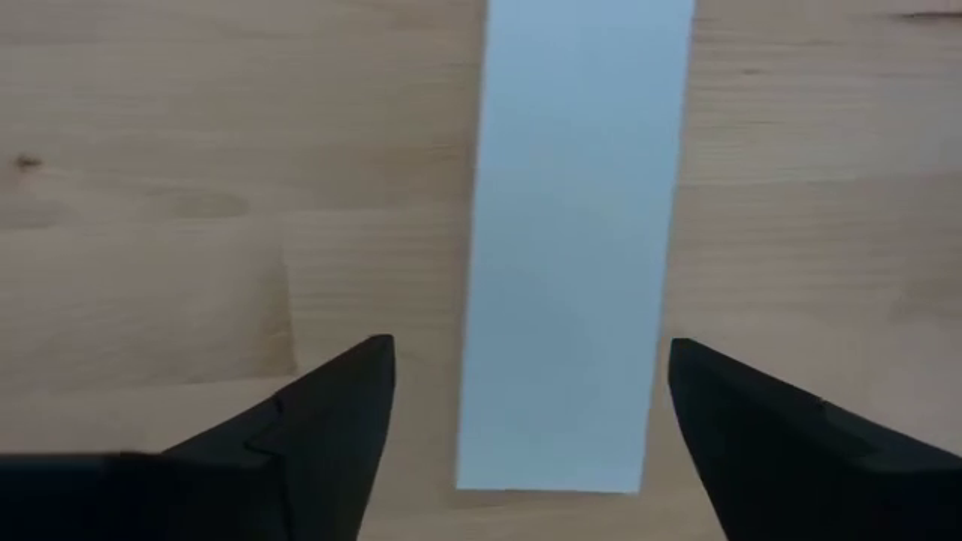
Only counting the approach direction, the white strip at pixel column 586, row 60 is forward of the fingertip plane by 3 centimeters.
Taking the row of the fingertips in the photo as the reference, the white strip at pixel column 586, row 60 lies above it.
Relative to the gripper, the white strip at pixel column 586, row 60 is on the right.
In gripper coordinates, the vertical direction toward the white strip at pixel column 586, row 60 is up.
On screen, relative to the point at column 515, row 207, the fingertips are lower.
